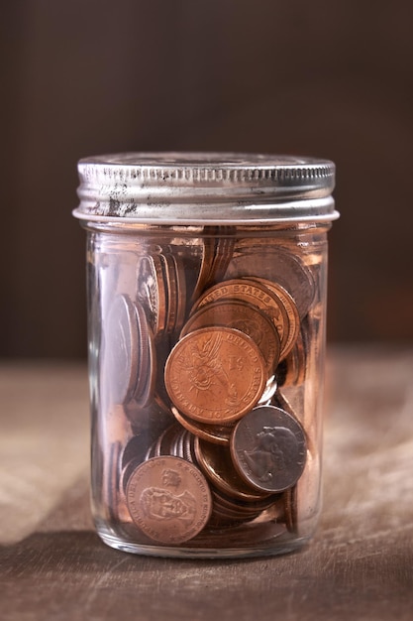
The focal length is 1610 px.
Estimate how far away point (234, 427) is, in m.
0.426
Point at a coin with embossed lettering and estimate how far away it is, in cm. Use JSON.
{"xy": [215, 374], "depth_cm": 42.4}
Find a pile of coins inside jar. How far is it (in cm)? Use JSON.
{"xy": [210, 387], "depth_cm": 42.4}
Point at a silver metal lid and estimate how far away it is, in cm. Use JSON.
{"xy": [204, 188], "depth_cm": 42.3}
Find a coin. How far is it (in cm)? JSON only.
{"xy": [145, 360], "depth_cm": 43.0}
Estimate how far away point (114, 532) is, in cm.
44.9
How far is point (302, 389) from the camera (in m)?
0.443
